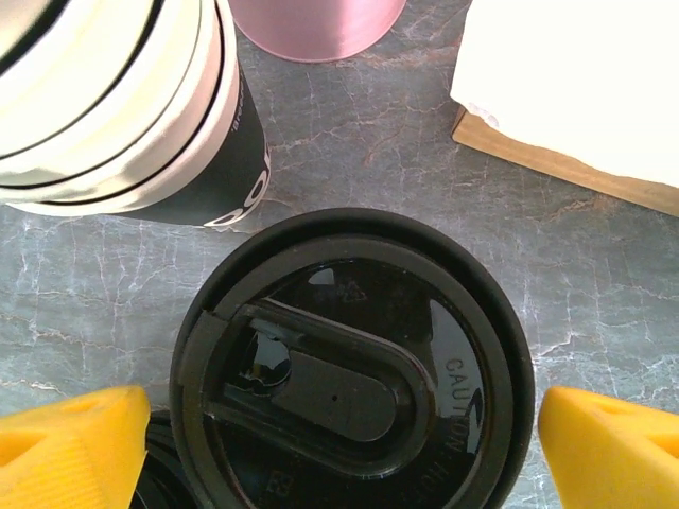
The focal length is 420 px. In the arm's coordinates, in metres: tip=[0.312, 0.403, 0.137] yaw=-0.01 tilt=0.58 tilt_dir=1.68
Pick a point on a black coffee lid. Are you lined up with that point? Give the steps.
Black coffee lid: pixel (352, 370)
Spot straight below the gripper: (345, 406)
Error right in the image ≈ 0.002 m
Error up in the image ≈ 0.009 m
Image right, in the arm's axes = (cos(yaw), sin(yaw)) = (cos(-0.01), sin(-0.01)) = (1.000, -0.010)
Image up, in the arm's axes = (-sin(yaw), cos(yaw)) = (0.010, 1.000)
Move = error right × image right + error up × image up = 0.002 × (1.000, -0.010) + 0.009 × (0.010, 1.000) = (0.002, 0.009) m
Target = tip + move = (0.312, 0.403) + (0.002, 0.009) = (0.314, 0.412) m
Distance to move = √(0.002² + 0.009²) = 0.009 m
Lined up (within 0.02 m)? 0.009 < 0.02, so yes
